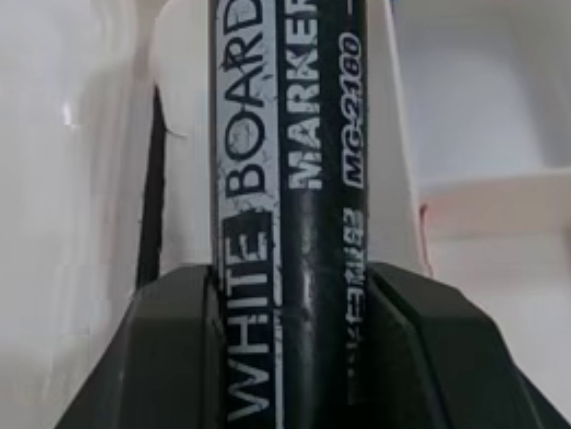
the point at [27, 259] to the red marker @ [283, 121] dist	66 millimetres
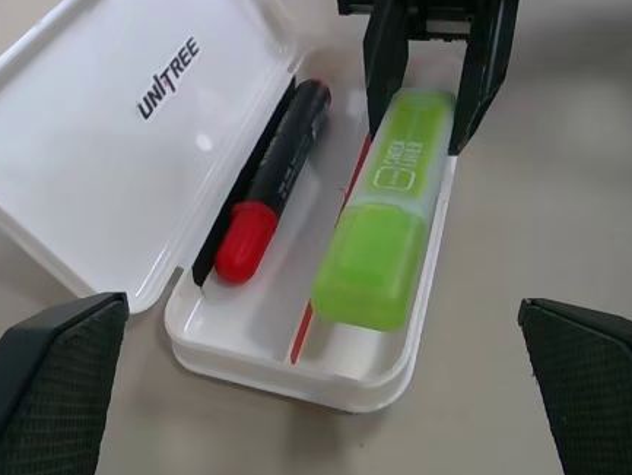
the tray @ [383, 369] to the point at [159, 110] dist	135 millimetres
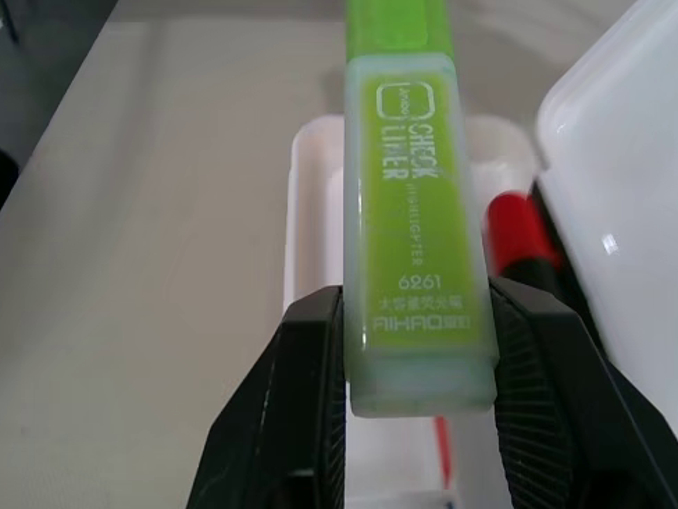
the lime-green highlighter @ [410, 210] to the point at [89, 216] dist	155 millimetres
